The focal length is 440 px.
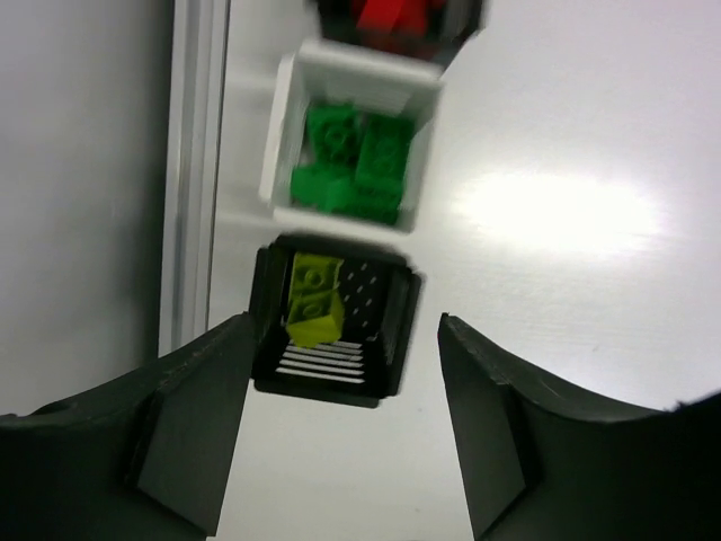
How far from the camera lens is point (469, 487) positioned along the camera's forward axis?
4.33 inches

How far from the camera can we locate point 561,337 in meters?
0.342

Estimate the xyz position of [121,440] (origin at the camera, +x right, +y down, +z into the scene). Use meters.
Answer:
(-0.039, 0.027, 0.070)

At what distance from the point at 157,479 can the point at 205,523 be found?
33 mm

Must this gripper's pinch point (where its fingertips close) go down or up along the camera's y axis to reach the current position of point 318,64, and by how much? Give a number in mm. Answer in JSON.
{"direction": "up", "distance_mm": 121}

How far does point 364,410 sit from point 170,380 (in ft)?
0.900

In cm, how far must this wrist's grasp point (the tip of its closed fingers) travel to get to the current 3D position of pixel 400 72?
13.0

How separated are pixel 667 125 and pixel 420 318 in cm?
22.9

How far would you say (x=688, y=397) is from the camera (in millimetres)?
353

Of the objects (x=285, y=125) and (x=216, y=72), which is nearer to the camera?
(x=285, y=125)

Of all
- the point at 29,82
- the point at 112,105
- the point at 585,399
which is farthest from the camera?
the point at 112,105

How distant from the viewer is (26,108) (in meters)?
0.242

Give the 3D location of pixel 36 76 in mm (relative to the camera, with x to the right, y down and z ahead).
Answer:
(-184, -109, 245)

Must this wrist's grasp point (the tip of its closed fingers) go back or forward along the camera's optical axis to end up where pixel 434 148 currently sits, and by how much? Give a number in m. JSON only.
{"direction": "forward", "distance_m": 0.068}

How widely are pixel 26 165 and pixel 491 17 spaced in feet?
1.011

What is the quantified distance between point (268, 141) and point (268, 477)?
27.1 centimetres

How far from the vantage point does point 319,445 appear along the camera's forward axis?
35.1 centimetres

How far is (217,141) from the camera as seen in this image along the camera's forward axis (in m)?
0.318

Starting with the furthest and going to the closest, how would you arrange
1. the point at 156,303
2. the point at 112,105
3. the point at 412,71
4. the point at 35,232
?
the point at 156,303
the point at 112,105
the point at 35,232
the point at 412,71

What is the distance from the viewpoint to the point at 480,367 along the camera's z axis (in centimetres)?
9.8

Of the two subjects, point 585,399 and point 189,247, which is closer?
point 585,399

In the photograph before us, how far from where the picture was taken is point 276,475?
0.354 metres

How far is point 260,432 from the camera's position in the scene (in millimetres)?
348

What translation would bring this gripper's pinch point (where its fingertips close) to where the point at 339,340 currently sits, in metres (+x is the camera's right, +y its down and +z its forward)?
(-0.011, 0.032, 0.170)

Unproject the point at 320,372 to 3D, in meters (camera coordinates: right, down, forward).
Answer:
(-0.026, 0.059, 0.257)

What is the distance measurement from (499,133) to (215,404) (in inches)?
10.94

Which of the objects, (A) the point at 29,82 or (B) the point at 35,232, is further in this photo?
(B) the point at 35,232
